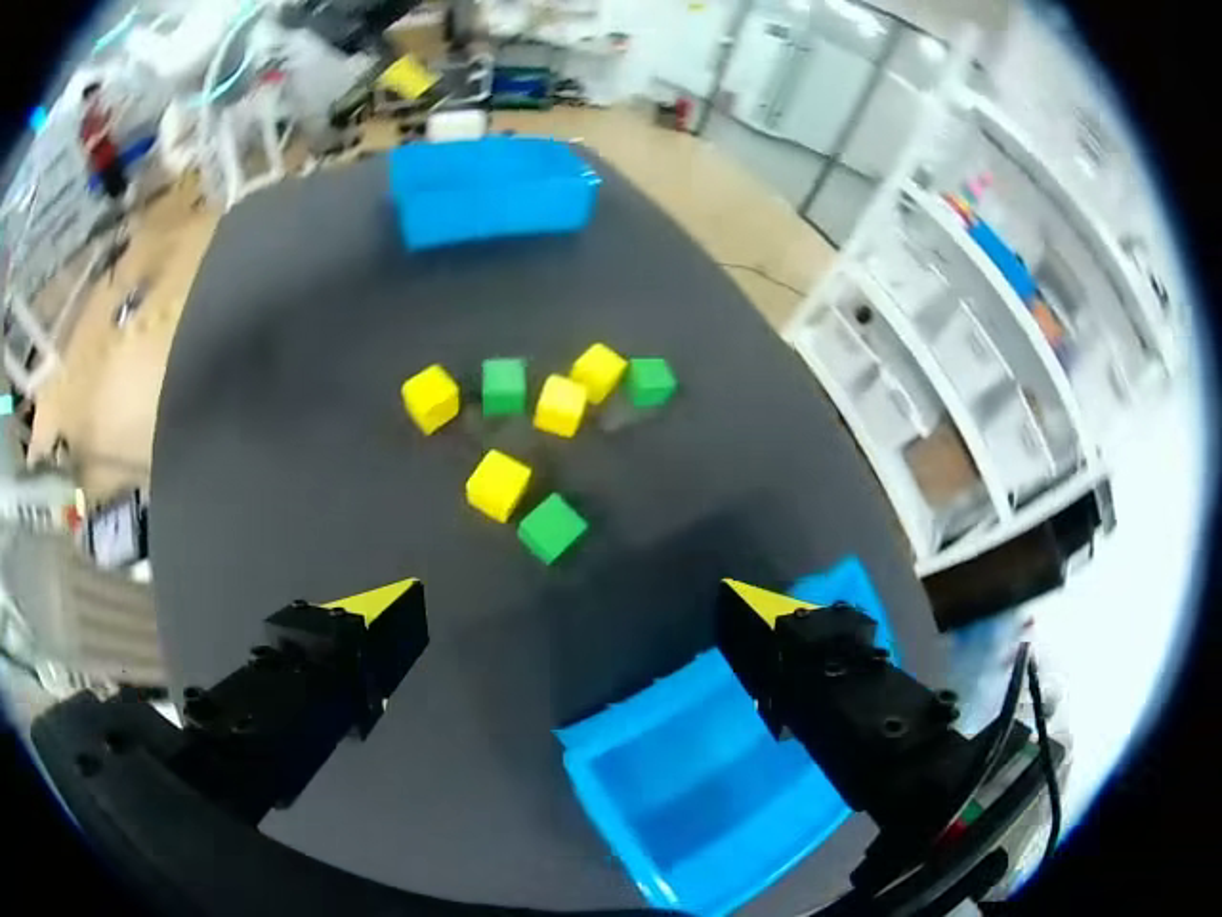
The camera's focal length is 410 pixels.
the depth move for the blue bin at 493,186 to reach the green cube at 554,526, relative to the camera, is closer
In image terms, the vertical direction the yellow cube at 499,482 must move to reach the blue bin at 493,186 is up.
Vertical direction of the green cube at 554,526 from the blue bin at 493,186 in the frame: down
